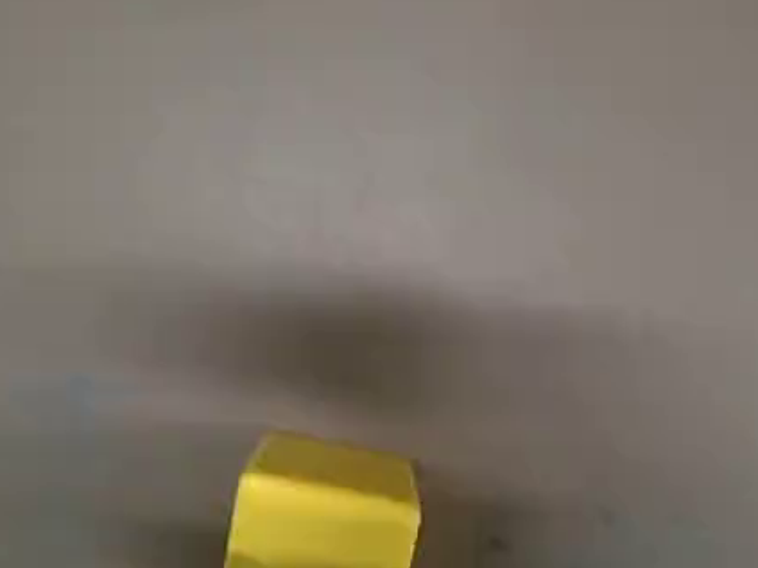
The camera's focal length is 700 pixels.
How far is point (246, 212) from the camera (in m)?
0.218
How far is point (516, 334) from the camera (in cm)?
22.7
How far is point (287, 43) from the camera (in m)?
0.210
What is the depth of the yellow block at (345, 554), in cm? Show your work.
Actual size ≈ 5.0 cm
Opposite edges: (228, 531), (411, 567)
Apparent size = √((411 − 228)² + (567 − 531)²) = 187 px
Depth = focal length × actual size / apparent size = 700 × 5.0 / 187 = 18.7 cm
